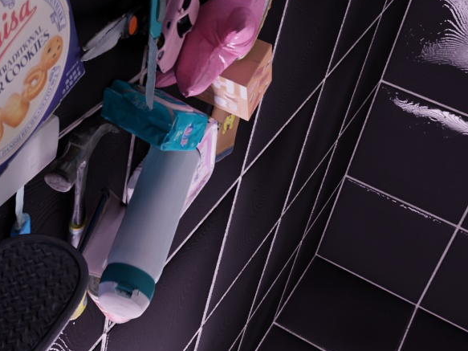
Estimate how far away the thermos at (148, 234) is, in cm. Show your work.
Edges: (176, 151), (113, 322)
Real span across the view: about 21.7 cm
Span in the image = sqrt((176 - 113)^2 + (322 - 151)^2) = 182 px
Focal length: about 740 px
Distance from the camera = focal length * real span / span in the image = 740 * 21.7 / 182 = 88.2 cm
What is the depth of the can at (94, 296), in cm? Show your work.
Edges: (89, 274), (122, 323)
Real span across the view: about 8.3 cm
Span in the image = sqrt((122 - 89)^2 + (323 - 274)^2) = 59 px
Distance from the camera = focal length * real span / span in the image = 740 * 8.3 / 59 = 104.1 cm
